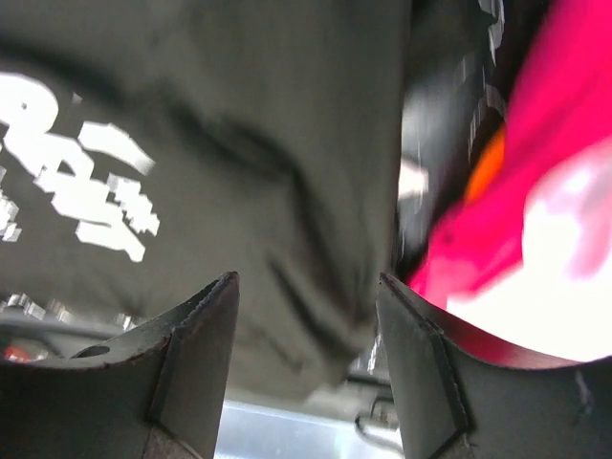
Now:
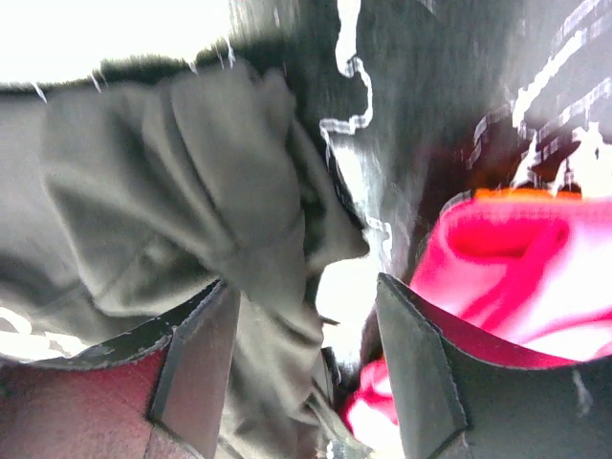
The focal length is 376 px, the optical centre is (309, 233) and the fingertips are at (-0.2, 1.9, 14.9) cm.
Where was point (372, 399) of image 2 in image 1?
[450, 247]
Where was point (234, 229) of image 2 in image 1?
out of view
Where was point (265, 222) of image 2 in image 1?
out of view
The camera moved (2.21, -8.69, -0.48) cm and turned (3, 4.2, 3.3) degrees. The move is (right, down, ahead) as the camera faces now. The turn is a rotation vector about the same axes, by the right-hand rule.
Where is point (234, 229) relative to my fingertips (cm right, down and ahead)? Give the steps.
Match in image 1: out of view, so can't triangulate
Depth ≈ 14.5 cm
Right of the camera = (x − centre x) × depth ÷ focal length = (234 − 309) × 14.5 ÷ 376 = -2.9 cm
Down from the camera = (y − centre y) × depth ÷ focal length = (229 − 233) × 14.5 ÷ 376 = -0.2 cm
From the fingertips = (right, down, depth) − fingertips = (-2.9, -0.2, 14.5) − (-0.2, 1.9, 14.9) = (-2.7, -2.1, -0.4) cm
If I closed now, would that point be between the fingertips? maybe
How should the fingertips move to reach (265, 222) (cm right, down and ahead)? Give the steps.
Match in image 1: out of view, so can't triangulate
Depth ≈ 14.4 cm
Right of the camera = (x − centre x) × depth ÷ focal length = (265 − 309) × 14.4 ÷ 376 = -1.7 cm
Down from the camera = (y − centre y) × depth ÷ focal length = (222 − 233) × 14.4 ÷ 376 = -0.4 cm
From the fingertips = (right, down, depth) − fingertips = (-1.7, -0.4, 14.4) − (-0.2, 1.9, 14.9) = (-1.5, -2.3, -0.5) cm
If I closed now, would that point be between the fingertips? no
